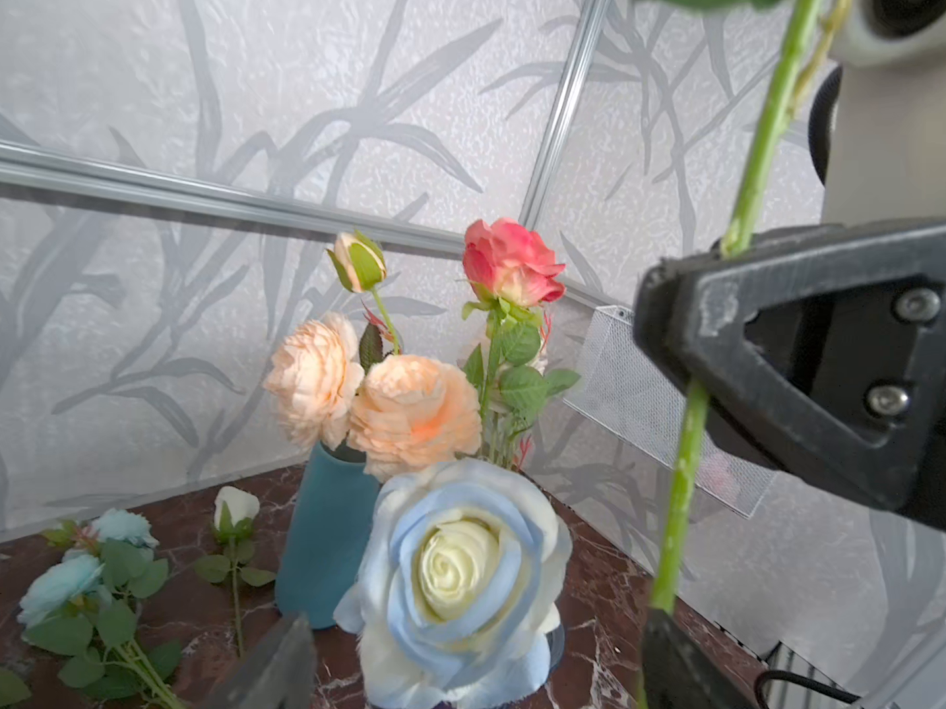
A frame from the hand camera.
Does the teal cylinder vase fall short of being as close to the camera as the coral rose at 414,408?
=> Yes.
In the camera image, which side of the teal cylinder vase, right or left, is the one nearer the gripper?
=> Right.
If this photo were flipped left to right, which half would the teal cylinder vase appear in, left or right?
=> Right.
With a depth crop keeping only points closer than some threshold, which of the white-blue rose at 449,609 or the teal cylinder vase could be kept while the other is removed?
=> The white-blue rose.
